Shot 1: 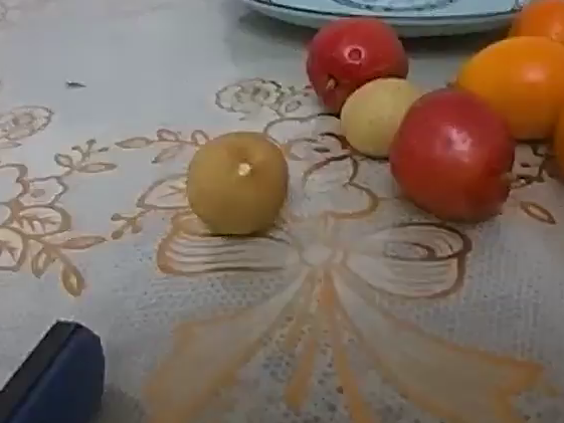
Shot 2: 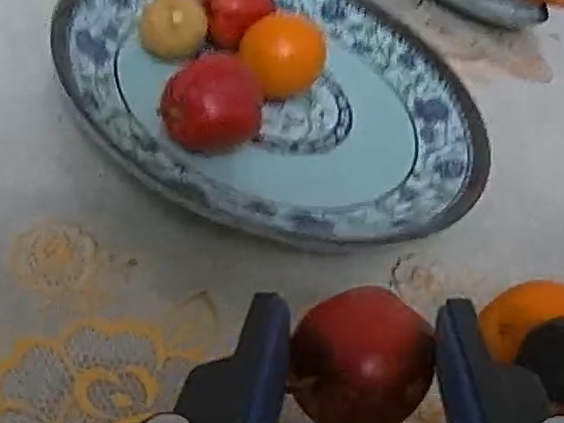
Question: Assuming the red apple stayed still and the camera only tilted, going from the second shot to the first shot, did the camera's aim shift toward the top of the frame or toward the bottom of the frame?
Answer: Toward the bottom of the frame

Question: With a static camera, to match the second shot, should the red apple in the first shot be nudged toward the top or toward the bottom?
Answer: Toward the bottom

